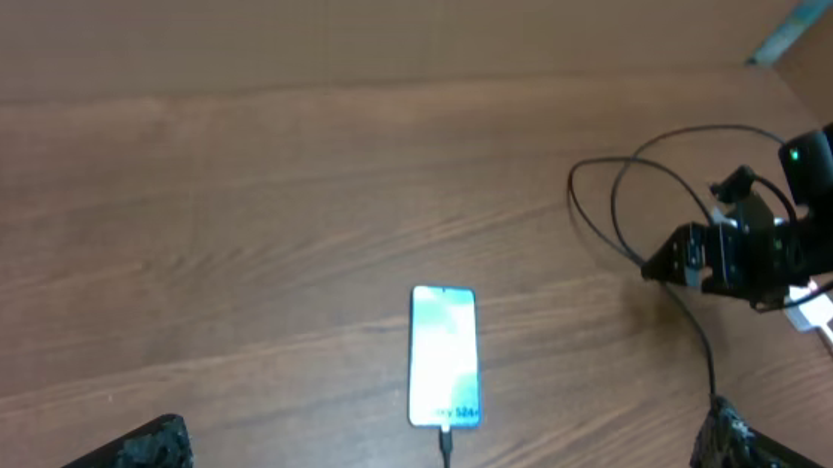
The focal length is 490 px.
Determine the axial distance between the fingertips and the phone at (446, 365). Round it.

36 cm

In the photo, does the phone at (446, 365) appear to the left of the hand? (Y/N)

N

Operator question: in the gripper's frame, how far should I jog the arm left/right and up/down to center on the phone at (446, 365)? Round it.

right 2 cm, down 25 cm

